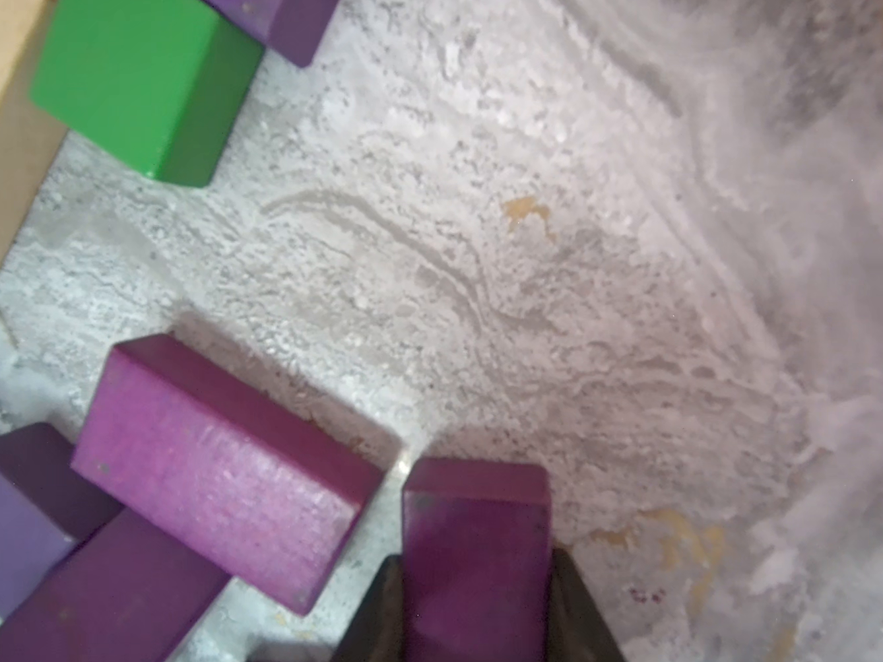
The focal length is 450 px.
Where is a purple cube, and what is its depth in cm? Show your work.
Location: (474, 507)
Edge pixels: (404, 594), (546, 594)
Size in pixels = 546 − 404 = 142 px
Real size ≈ 2.7 cm
Distance = focal length × real size ÷ size in pixels = 450 × 2.7 ÷ 142 = 8.6 cm
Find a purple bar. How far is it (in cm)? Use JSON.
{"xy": [78, 653], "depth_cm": 9.1}
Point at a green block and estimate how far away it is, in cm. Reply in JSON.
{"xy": [148, 66], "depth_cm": 7.9}
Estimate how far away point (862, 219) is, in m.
0.081
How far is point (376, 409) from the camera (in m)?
0.099
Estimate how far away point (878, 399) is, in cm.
8.5
